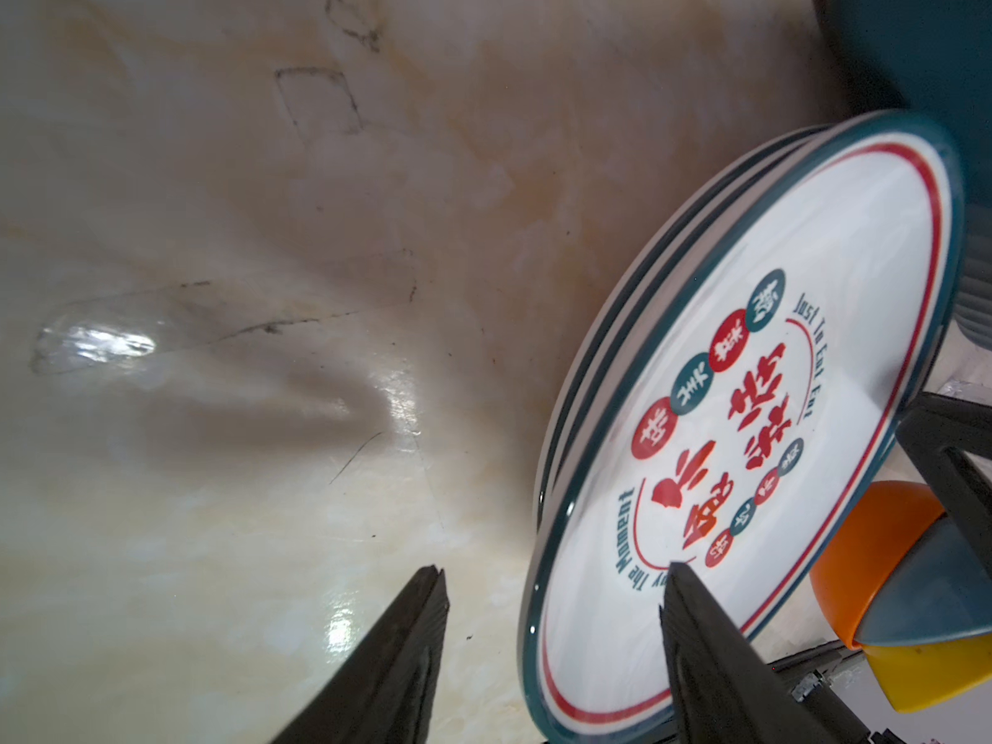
(1) For the top plate @ x=772, y=347 to end up horizontally centred in the image, which way sideways does it need to move?
Solution: left
(2) does the white plate @ x=573, y=391 sit more than 20 mm away from the gripper's straight-ahead line? Return a boolean.
Solution: true
(3) Should the gripper move up or down in the image if it needs to get closer to the top plate @ x=772, y=347?
Solution: up
(4) If we drive the gripper forward 10 mm, do the fingertips go past the point where they'd be even with the white plate @ x=573, y=391? Return a boolean.
Solution: false
